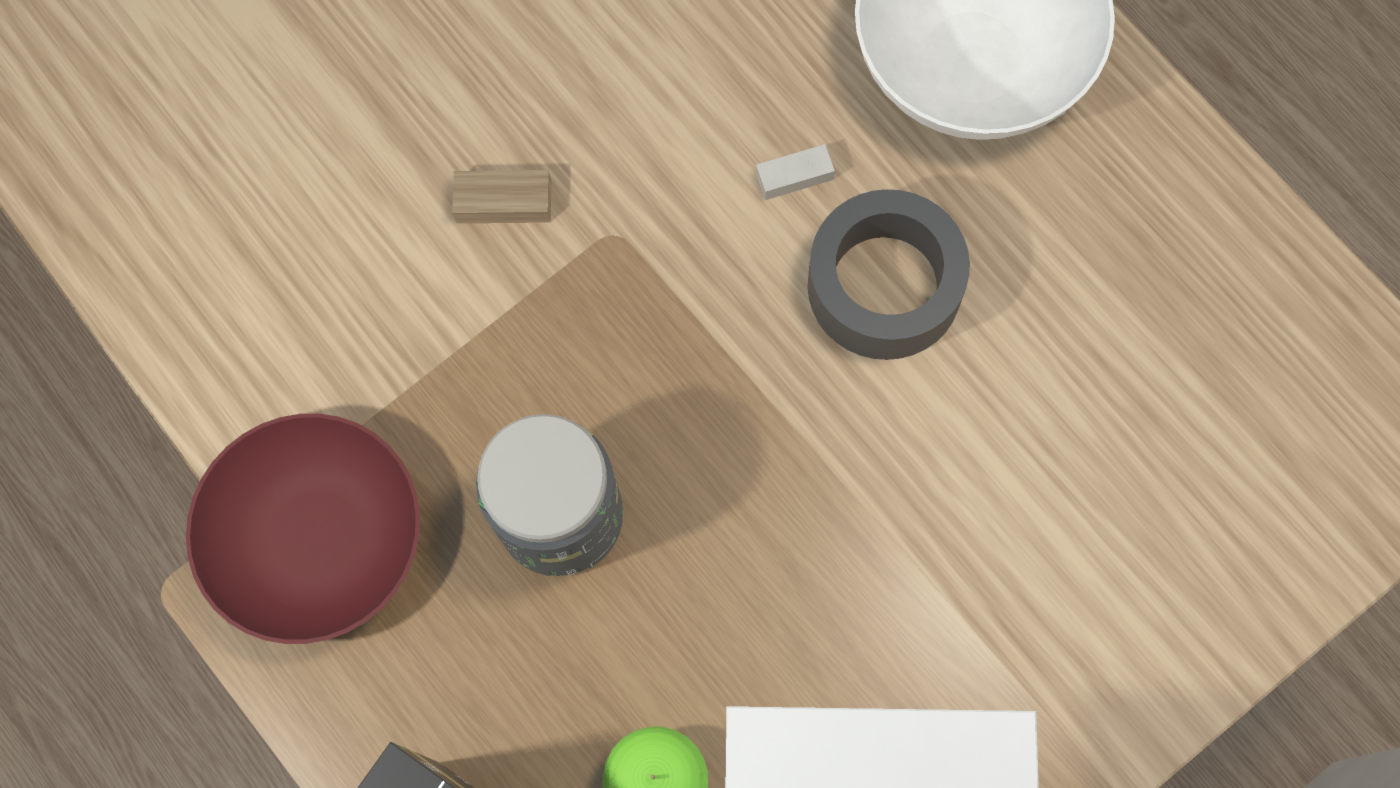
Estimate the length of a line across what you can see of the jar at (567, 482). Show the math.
True size ~ 8.5 cm
Edge pixels: (496, 532), (607, 456)
Apparent size = sqrt((607 - 496)**2 + (532 - 456)**2) = 135 px
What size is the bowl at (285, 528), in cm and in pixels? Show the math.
True size ~ 15.9 cm
Edge pixels: (186, 528), (419, 528)
Apparent size = 419 - 186 = 233 px
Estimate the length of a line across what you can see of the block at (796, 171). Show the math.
True size ~ 5.5 cm
Edge pixels: (759, 183), (830, 161)
Apparent size = sqrt((830 - 759)**2 + (183 - 161)**2) = 74 px
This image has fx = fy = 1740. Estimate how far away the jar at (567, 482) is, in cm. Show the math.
Distance from the camera = focal length * true size / apparent size = 1740 * 8.5 / 135 = 109.6 cm
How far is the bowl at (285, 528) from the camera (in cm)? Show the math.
Distance from the camera = focal length * true size / apparent size = 1740 * 15.9 / 233 = 118.7 cm
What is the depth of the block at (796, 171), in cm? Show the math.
Distance from the camera = focal length * true size / apparent size = 1740 * 5.5 / 74 = 129.3 cm
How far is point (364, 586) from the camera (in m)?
1.21
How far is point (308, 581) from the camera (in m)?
1.22
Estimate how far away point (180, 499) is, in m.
2.19
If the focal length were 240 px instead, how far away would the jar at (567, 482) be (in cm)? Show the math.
Distance from the camera = focal length * true size / apparent size = 240 * 8.5 / 135 = 15.1 cm
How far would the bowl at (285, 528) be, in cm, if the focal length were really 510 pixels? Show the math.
Distance from the camera = focal length * true size / apparent size = 510 * 15.9 / 233 = 34.8 cm
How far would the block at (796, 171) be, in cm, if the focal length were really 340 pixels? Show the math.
Distance from the camera = focal length * true size / apparent size = 340 * 5.5 / 74 = 25.3 cm
